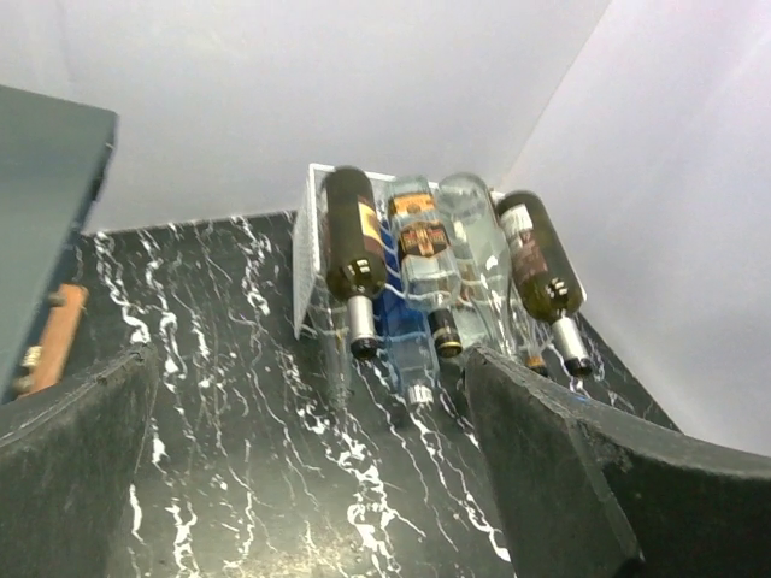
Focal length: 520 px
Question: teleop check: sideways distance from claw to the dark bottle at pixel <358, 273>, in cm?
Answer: Right 4.8 cm.

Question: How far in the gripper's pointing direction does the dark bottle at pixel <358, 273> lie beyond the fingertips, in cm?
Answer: 31.5 cm.

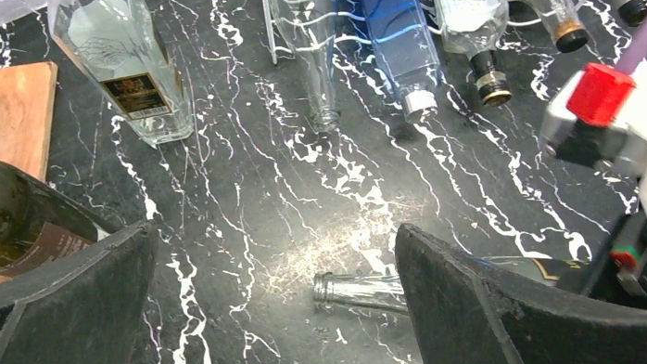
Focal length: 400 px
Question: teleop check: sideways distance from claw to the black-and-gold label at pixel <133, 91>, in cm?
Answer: Left 13.4 cm.

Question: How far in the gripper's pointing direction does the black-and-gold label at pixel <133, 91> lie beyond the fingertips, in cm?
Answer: 22.1 cm.

